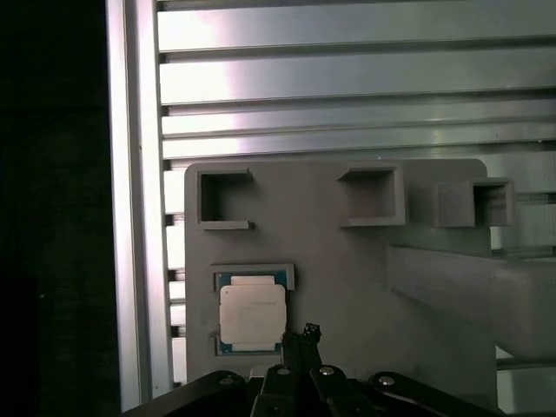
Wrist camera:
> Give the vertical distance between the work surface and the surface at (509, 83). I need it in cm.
around 0.0 centimeters
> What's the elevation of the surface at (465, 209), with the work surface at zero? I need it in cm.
around 4.0 centimeters
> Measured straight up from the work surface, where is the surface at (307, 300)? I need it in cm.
around 0.0 centimeters
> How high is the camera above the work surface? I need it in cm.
around 24.5 centimeters
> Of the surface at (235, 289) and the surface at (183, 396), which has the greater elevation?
the surface at (183, 396)
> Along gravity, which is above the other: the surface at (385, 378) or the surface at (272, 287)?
the surface at (385, 378)
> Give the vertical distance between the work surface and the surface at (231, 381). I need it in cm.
around 13.5 centimeters
